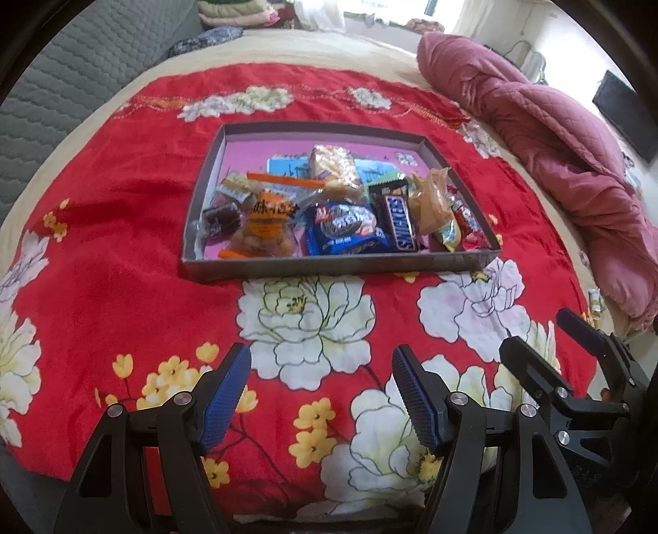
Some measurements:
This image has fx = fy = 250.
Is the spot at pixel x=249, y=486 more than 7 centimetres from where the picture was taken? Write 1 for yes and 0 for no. 1
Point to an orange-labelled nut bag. x=265, y=225
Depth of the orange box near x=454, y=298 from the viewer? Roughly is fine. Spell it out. Not in the image.
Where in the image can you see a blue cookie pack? x=346, y=227
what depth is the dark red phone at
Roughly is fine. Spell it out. No dark red phone in this image.
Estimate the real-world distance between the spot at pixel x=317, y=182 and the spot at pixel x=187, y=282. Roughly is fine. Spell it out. Fourteen centimetres.
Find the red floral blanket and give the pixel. x=123, y=247
